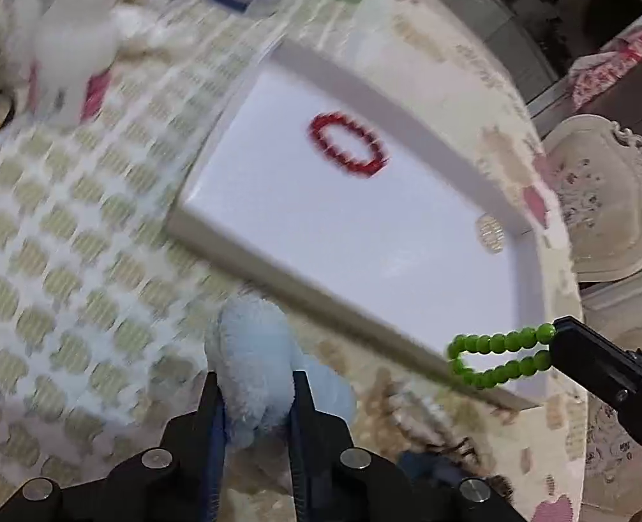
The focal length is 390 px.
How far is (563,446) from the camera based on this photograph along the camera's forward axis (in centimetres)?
35.9

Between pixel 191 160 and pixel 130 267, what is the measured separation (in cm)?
8.2

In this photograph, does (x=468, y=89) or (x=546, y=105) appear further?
(x=546, y=105)

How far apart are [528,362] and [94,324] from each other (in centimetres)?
19.9

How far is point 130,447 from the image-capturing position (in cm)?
15.1

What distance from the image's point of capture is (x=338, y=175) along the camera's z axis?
0.294 meters

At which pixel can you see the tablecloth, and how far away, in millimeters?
(3, 314), 138 millimeters

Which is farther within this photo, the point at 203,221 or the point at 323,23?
the point at 323,23

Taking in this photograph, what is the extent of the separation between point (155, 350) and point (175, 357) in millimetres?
11

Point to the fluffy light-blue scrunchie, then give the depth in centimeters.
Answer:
(258, 353), 10.6 centimeters

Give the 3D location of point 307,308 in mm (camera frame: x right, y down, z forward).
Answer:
(-8, 28, 235)

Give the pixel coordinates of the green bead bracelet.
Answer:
(501, 356)

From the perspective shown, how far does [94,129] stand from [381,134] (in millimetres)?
247

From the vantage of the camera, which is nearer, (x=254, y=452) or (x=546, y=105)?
(x=254, y=452)

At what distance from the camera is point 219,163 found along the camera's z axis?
0.787 ft

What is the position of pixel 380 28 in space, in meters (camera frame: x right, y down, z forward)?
(0.097, -0.331, 0.488)

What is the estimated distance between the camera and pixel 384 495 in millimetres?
67

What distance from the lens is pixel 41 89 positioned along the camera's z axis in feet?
0.526

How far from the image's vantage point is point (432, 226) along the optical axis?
1.104ft

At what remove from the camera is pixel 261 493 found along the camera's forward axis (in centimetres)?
17.6
